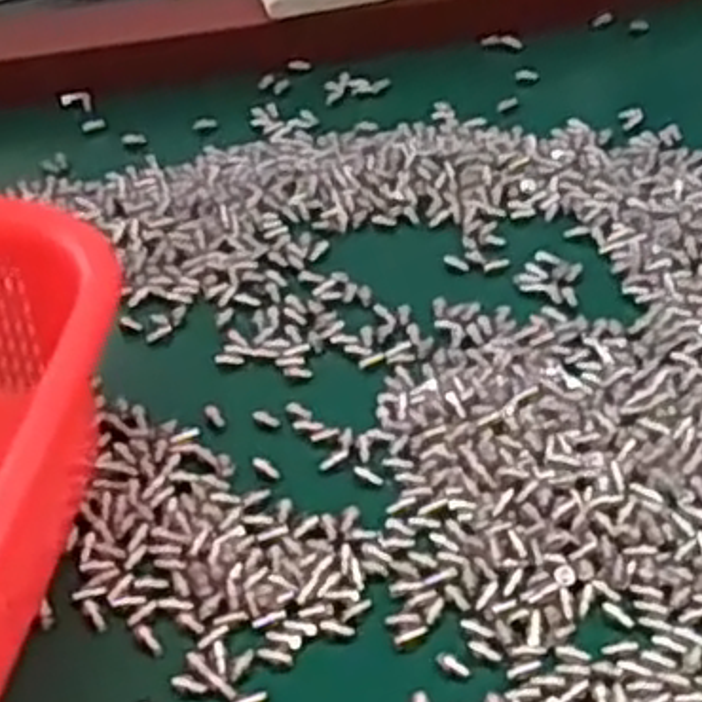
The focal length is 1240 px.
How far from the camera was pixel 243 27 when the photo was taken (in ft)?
1.909

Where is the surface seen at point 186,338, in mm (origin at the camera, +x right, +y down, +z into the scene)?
(-59, -4, 450)

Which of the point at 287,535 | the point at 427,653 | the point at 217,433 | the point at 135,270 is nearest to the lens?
the point at 427,653

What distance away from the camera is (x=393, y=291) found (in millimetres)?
459

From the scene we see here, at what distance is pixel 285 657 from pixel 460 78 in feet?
1.034

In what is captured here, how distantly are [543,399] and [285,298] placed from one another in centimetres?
11.0

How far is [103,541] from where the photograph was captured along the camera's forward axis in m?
0.378

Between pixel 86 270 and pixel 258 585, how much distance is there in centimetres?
10.5

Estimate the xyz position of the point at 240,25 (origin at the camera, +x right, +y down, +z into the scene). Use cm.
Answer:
(-5.1, -15.1, 58.3)

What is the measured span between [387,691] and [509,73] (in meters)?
0.328

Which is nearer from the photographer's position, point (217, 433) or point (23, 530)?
point (23, 530)

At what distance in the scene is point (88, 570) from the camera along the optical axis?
0.370 m

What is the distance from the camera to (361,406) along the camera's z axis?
41.3 centimetres

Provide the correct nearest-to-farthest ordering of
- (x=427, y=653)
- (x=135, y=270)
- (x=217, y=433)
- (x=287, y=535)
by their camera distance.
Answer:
(x=427, y=653) → (x=287, y=535) → (x=217, y=433) → (x=135, y=270)

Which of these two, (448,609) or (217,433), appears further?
(217,433)

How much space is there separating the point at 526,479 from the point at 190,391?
0.403 ft

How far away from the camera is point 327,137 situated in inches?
21.11

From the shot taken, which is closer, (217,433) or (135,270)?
(217,433)

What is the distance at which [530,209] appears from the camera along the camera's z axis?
1.604 ft

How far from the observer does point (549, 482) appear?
0.368 m

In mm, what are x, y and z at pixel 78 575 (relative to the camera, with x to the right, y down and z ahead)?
(-80, 66, 369)

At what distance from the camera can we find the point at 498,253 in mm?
471
